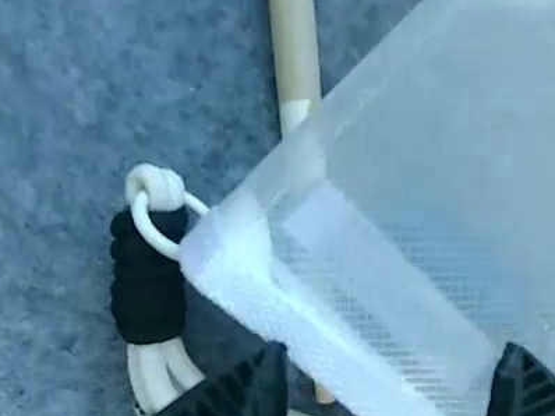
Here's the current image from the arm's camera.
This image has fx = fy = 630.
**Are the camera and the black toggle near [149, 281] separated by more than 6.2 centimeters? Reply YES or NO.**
YES.

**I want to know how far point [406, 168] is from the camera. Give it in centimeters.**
About 15.0 centimeters.

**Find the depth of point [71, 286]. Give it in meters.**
About 0.171 meters.

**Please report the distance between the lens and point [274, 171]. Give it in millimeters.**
About 151 millimeters.

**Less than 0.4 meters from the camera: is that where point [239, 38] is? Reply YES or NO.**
YES.

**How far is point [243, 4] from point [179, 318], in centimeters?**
About 8.1 centimeters.

